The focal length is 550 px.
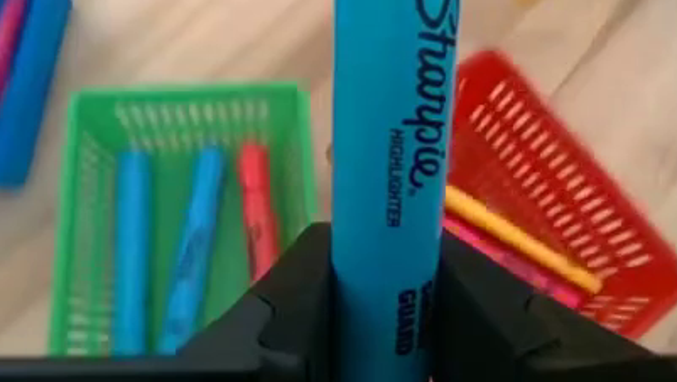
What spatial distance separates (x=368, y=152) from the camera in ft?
0.243

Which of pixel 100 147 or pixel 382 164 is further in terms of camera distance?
pixel 100 147

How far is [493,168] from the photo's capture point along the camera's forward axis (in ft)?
1.067

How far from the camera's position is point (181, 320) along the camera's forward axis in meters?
0.264

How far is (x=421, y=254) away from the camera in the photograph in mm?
80

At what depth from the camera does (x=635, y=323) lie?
0.257 metres

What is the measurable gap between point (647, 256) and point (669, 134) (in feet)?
0.394

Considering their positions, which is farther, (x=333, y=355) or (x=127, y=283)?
(x=127, y=283)

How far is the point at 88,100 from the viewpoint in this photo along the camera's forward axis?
9.94 inches

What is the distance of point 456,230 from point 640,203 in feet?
0.410

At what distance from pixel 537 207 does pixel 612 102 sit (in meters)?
0.099

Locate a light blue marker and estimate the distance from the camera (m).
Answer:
(400, 102), 0.071 m

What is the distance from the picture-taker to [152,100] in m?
0.260

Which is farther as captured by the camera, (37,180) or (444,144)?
(37,180)

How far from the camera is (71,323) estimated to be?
0.774 feet

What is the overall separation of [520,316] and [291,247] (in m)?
0.039

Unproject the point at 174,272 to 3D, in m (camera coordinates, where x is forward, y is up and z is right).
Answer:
(0.274, -0.041, -0.082)

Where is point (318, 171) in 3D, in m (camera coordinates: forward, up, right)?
(0.315, 0.012, -0.012)
